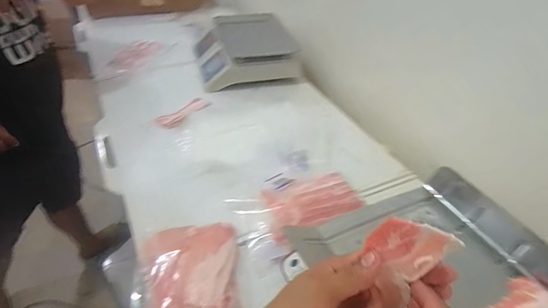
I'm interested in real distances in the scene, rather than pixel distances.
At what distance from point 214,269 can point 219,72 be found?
0.681 m

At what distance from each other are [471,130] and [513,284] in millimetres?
348

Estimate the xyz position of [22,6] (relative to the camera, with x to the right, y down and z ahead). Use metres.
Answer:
(-0.680, -0.399, 0.888)

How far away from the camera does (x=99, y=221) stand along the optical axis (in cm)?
169.3

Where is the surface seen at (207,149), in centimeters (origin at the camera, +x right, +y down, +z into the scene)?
(-17.4, -1.1, 88.9)

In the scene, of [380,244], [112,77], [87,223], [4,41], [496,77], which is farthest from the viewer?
[87,223]

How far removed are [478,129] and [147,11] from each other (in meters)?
1.461

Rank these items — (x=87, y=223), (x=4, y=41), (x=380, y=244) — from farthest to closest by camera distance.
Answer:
(x=87, y=223)
(x=4, y=41)
(x=380, y=244)

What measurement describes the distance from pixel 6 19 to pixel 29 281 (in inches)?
47.91

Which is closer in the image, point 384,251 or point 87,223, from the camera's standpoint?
point 384,251

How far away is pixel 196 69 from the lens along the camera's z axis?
116.7 cm

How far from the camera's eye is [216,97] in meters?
1.073

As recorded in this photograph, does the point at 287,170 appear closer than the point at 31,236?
Yes

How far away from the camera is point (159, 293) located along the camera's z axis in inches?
23.12

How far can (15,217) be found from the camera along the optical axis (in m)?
1.510

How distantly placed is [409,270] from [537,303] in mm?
332

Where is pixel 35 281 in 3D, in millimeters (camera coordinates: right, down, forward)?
(-1111, 593, 1549)

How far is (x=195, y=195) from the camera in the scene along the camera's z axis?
2.550ft

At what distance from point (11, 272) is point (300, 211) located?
1488 mm

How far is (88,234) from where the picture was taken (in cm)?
166.2

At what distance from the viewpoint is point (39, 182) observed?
4.865ft

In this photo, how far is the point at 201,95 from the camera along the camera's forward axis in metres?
1.071

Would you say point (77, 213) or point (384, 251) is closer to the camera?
point (384, 251)
